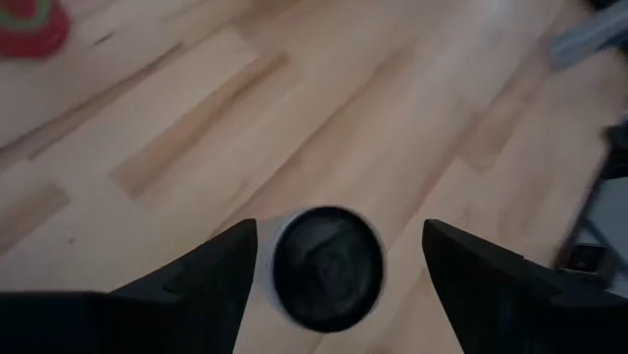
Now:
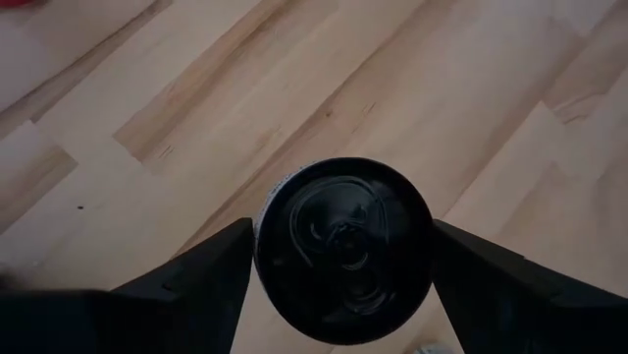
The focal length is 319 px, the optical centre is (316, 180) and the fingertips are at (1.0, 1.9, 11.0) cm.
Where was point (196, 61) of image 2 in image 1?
[187, 113]
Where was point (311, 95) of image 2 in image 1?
[284, 147]
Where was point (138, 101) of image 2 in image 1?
[134, 145]
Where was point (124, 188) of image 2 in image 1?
[116, 222]
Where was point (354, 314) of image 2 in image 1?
[333, 312]
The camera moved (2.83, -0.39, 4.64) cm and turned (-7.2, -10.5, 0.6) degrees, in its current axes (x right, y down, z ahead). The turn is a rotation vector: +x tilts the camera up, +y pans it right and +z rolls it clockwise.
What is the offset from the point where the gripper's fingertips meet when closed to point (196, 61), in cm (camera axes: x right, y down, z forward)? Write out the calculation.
Match in image 1: (187, 113)
Lens distortion: small
Without the rotation = (187, 113) rotated by (7.2, 10.5, -0.6) degrees = (247, 76)
Disparity in x = 247 - 196 = 51 px
Pixels from centre = 247 - 316 = -69 px
Depth = (focal length · move right - pixels from centre · move ahead) / disparity = (319 · 2.83 - (-69) · 4.64) / 51 = (902.77 - (-320.16)) / 51 = 1222.93 / 51 = 24.0 cm
Right of the camera = (x - centre x) · depth / focal length = (196 - 316) · 24.0 / 319 = -9.0 cm
Down from the camera = (y - centre y) · depth / focal length = (61 - 180) · 24.0 / 319 = -9.0 cm
From the fingertips = (right, down, depth) - fingertips = (-9.0, -9.0, 24.0) - (1.0, 1.9, 11.0) = (-10.0, -10.9, 13.0) cm
Is that point where the fingertips would close? no
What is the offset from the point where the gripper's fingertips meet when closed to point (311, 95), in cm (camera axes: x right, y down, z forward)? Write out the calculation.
Match in image 1: (284, 147)
Lens distortion: small
Without the rotation = (284, 147) rotated by (7.2, 10.5, -0.6) degrees = (342, 106)
Disparity in x = 342 - 311 = 31 px
Pixels from centre = 342 - 316 = 26 px
Depth = (focal length · move right - pixels from centre · move ahead) / disparity = (319 · 2.83 - 26 · 4.64) / 31 = (902.77 - 120.64) / 31 = 782.13 / 31 = 25.2 cm
Right of the camera = (x - centre x) · depth / focal length = (311 - 316) · 25.2 / 319 = -0.4 cm
Down from the camera = (y - centre y) · depth / focal length = (95 - 180) · 25.2 / 319 = -6.7 cm
From the fingertips = (right, down, depth) - fingertips = (-0.4, -6.7, 25.2) - (1.0, 1.9, 11.0) = (-1.4, -8.6, 14.2) cm
Is that point where the fingertips would close? no
